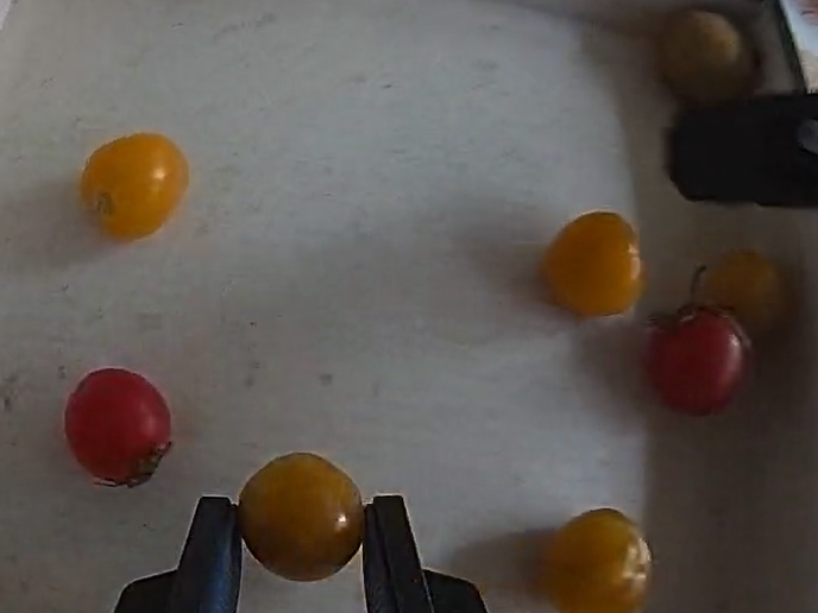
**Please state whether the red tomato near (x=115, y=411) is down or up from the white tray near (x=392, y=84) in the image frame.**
down

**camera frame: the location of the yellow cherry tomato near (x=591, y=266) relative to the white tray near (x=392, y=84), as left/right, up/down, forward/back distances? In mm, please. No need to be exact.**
right 37 mm; down 46 mm; back 29 mm

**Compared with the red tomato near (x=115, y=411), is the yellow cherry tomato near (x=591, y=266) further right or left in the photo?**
right

